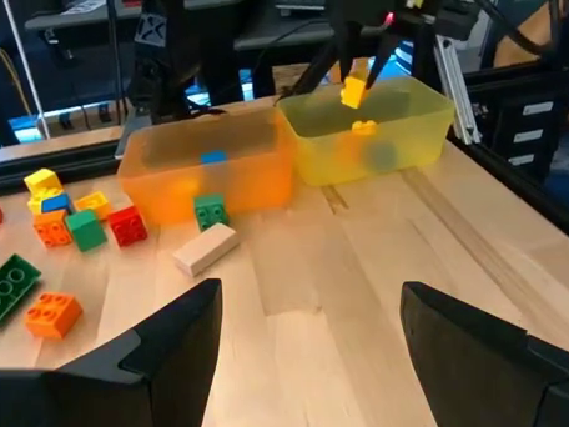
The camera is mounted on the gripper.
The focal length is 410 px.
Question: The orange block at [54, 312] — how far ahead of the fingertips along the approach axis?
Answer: 7.6 inches

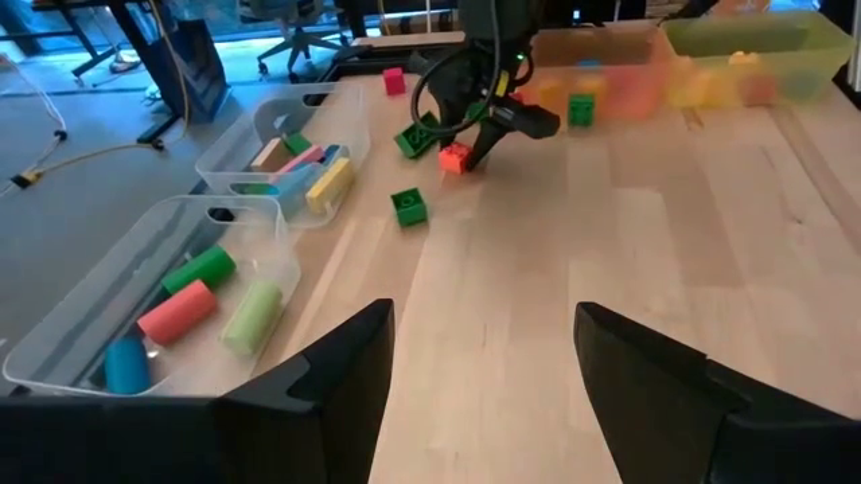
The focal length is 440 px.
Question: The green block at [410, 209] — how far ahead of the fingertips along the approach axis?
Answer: 13.5 inches

